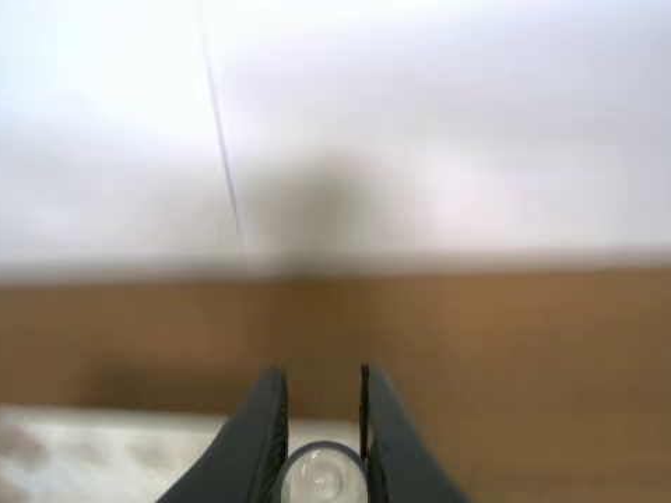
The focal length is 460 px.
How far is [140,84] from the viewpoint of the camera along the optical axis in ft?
0.798

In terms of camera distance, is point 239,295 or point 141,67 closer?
point 141,67

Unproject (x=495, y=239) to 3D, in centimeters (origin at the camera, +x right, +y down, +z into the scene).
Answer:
(13.0, -1.0, 37.4)

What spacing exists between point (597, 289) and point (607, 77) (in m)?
0.212

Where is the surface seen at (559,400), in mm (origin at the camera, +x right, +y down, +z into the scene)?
(168, 112, 343)

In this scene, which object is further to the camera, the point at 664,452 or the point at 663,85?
the point at 664,452

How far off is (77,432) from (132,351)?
4.94 inches

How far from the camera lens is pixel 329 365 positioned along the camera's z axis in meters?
0.352

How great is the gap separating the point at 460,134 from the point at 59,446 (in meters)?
0.282

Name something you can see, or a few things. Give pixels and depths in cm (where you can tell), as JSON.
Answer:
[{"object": "clear test tube", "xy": [325, 479]}, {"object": "white perforated plastic rack", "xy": [88, 454], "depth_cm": 22.3}]

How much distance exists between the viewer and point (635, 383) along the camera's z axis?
0.353 m

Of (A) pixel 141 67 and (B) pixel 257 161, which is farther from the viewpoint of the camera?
(B) pixel 257 161

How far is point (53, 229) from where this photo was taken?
0.334m

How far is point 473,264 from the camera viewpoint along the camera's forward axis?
403 mm

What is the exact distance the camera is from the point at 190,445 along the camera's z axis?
0.228 metres

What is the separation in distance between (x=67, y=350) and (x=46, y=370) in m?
0.020

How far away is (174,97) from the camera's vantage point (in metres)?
0.251

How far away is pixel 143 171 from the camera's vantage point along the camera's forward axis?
0.960 feet
